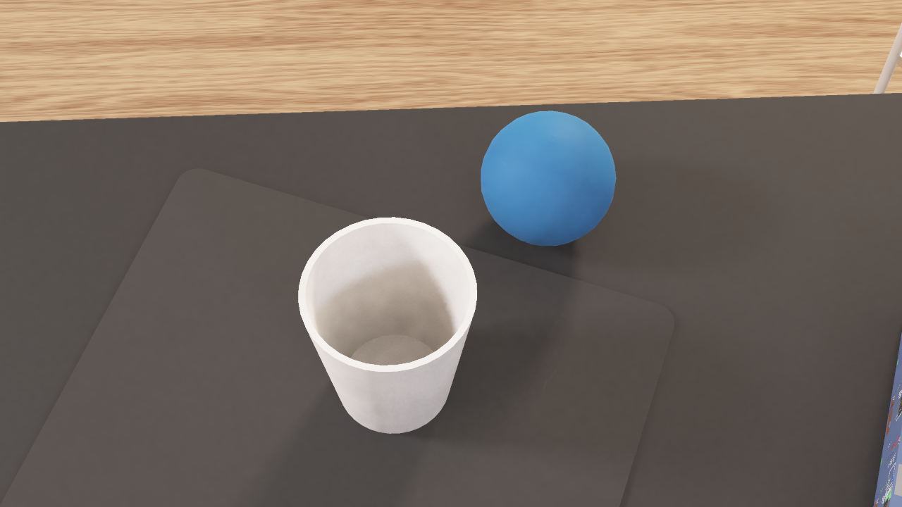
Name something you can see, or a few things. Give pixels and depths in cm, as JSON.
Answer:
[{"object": "cup", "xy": [389, 318], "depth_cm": 68.8}]

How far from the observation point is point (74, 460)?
2.189 feet

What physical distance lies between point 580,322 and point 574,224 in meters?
0.050

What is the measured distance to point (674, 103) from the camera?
78.0 centimetres

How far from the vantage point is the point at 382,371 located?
0.596m

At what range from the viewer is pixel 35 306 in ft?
2.337

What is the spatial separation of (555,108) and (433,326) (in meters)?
0.163

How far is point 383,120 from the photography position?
773 millimetres

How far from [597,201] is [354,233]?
0.418ft

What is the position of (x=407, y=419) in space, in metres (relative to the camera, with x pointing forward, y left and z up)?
(0.658, 0.020, -0.076)

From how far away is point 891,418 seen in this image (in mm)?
672

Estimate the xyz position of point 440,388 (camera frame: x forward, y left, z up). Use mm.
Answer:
(642, 5, -60)

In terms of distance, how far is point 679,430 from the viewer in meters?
0.678

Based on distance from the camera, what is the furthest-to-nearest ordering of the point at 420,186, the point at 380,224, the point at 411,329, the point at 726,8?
the point at 726,8 > the point at 420,186 > the point at 411,329 > the point at 380,224

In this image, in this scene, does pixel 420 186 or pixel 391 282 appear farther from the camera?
pixel 420 186

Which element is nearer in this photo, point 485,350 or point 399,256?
point 399,256

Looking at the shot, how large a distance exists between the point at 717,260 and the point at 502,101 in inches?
43.64

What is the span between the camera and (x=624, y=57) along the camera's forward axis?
1854mm
